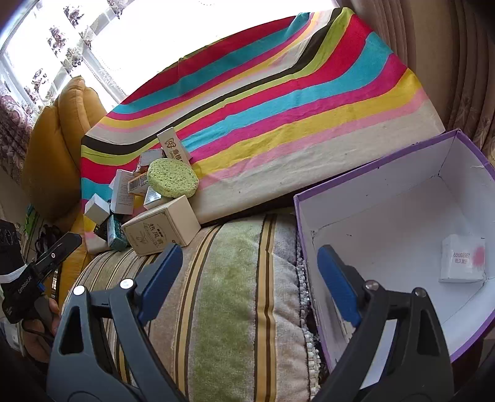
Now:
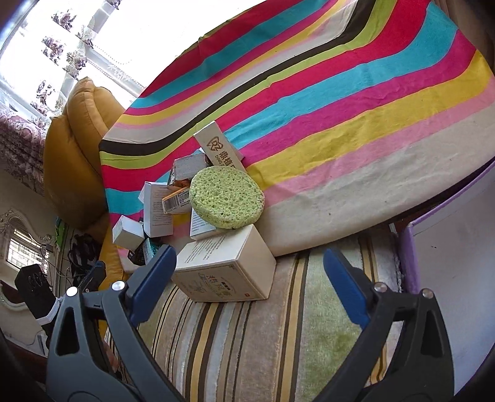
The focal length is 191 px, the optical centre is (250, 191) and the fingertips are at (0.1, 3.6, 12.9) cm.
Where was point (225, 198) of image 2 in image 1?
[170, 177]
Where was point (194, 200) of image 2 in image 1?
[149, 175]
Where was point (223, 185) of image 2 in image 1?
[171, 170]
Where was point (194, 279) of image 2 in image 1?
[140, 229]
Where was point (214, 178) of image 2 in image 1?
[166, 165]
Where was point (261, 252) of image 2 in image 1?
[189, 214]
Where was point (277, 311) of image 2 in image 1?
[191, 252]
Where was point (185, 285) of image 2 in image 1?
[134, 238]
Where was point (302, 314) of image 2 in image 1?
[207, 253]
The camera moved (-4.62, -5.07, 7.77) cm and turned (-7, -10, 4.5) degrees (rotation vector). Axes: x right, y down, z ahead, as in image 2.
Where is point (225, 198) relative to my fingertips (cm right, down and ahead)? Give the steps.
Match in image 1: (170, 177)
Lens distortion: small
Corrected for the turn = (170, 177) rotated by (7, 10, -4.5) degrees = (204, 159)
Disparity in y = 159 - 198 = -39 px
Pixels from centre = 159 - 191 = -32 px
Depth = (focal length × move down - pixels from centre × move ahead) / disparity = (191 × (-5.07) - (-32) × 7.77) / (-39) = (-968.37 - (-248.64)) / (-39) = -719.73 / (-39) = 18.5 cm
Right of the camera = (x - centre x) × depth / focal length = (225 - 250) × 18.5 / 191 = -2.4 cm
Down from the camera = (y - centre y) × depth / focal length = (198 - 191) × 18.5 / 191 = 0.7 cm
Offset = (right, down, depth) - fingertips = (-2.4, 0.7, 18.5) - (0.1, 3.6, 12.9) = (-2.5, -2.9, 5.6) cm
Between the fingers? no
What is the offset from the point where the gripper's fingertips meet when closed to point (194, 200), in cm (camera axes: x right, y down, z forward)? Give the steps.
Match in image 1: (149, 175)
Lens distortion: large, but it has little effect on this depth
Corrected for the turn = (149, 175) rotated by (7, 10, -4.5) degrees = (186, 159)
Disparity in y = 159 - 200 = -41 px
Pixels from centre = 159 - 191 = -32 px
Depth = (focal length × move down - pixels from centre × move ahead) / disparity = (191 × (-5.07) - (-32) × 7.77) / (-41) = (-968.37 - (-248.64)) / (-41) = -719.73 / (-41) = 17.6 cm
Right of the camera ≈ -5.4 cm
Down from the camera ≈ 0.8 cm
Offset = (right, down, depth) - fingertips = (-5.4, 0.8, 17.6) - (0.1, 3.6, 12.9) = (-5.5, -2.8, 4.7) cm
Between the fingers? no
